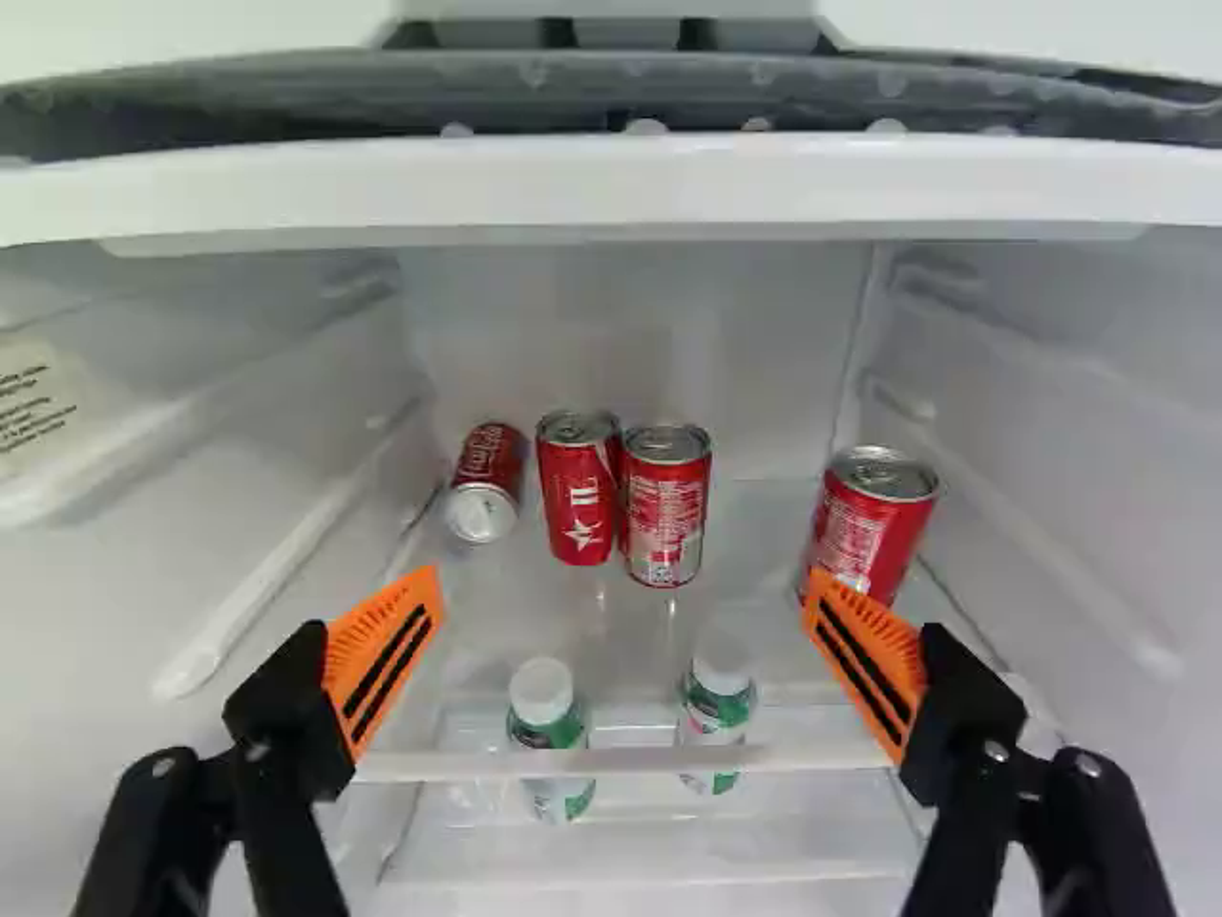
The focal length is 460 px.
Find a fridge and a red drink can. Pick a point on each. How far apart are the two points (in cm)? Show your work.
Fridge: at (978, 304), depth ≈ 27.7 cm
Red drink can: at (669, 459), depth ≈ 26.5 cm
Gap in the image plane ≈ 21.2 cm
Depth gap = 27.7 − 26.5 = 1.2 cm
Distance = √(gap in the image plane² + depth gap²) = √(21.2² + 1.2²) = 21.2 cm
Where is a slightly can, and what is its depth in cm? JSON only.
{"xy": [545, 717], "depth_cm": 27.8}
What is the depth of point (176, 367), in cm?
17.7
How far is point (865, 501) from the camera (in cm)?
23.8
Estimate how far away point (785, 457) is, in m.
0.453
